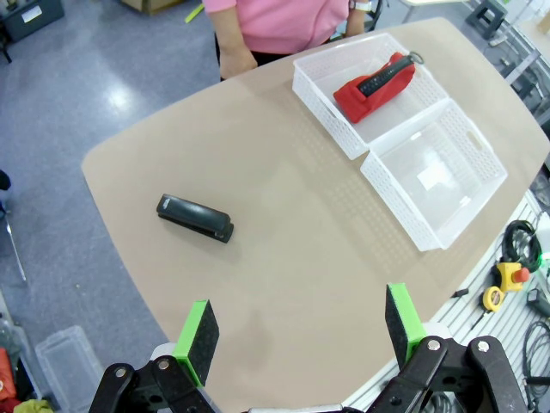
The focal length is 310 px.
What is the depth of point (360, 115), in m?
0.56
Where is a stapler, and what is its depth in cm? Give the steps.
Position in the image: (195, 218)
Edges: (159, 201), (232, 231)
Apparent span = √((232 - 159)² + (231 - 201)²) = 79 px
Physical span ≈ 12.1 cm
Depth = focal length × physical span / apparent span = 310 × 12.1 / 79 = 47.5 cm
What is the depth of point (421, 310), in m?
0.50
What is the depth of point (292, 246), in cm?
49.8
